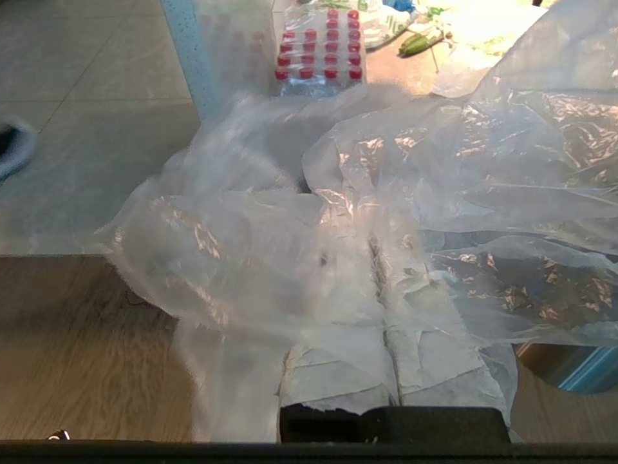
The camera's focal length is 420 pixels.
Query: How far is the point at x=70, y=138 from where the picture was taken?
Result: 1.273 m
Query: In the actual world, the point at x=613, y=394 is how far from the point at x=70, y=138?
Result: 1.494 m
Query: Determine whether the point at x=15, y=225 or the point at x=143, y=367 is closer to the camera.
Result: the point at x=143, y=367
Query: depth from camera for the point at x=63, y=26
Result: 1.763 m
Query: Of the point at x=176, y=357 and the point at x=156, y=135, which has the smaller depth?
Result: the point at x=176, y=357
Query: In this picture, how far from the camera is the point at x=613, y=394?
Result: 0.712 m
